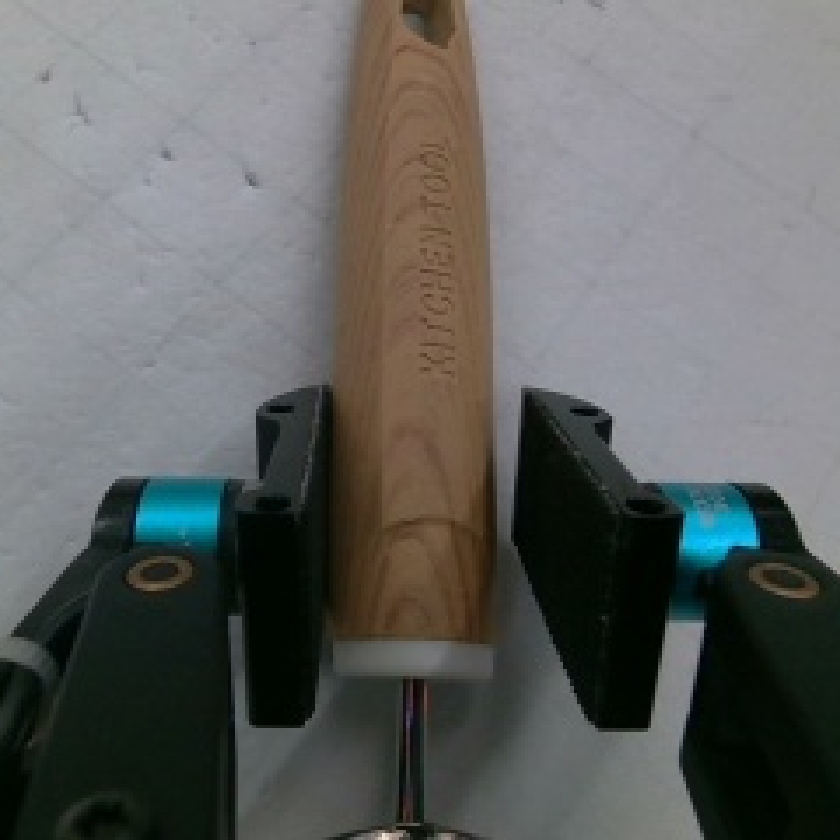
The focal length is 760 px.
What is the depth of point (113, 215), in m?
0.123
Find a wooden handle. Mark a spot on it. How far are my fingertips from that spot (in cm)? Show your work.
Where the fingertips would meet: pixel (418, 470), depth ≈ 11.4 cm
Wooden handle: pixel (414, 351), depth ≈ 8.9 cm
Ahead = object depth − fingertip depth = 8.9 − 11.4 = -2.5 cm
Right of the fingertips ≈ -0.2 cm
Down from the fingertips ≈ -1.5 cm
Straight-line distance = √(ahead² + right² + down²) = √((-2.5)² + (-0.2)² + (-1.5)²) = 2.9 cm
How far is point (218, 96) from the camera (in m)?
0.131
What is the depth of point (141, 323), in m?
0.118
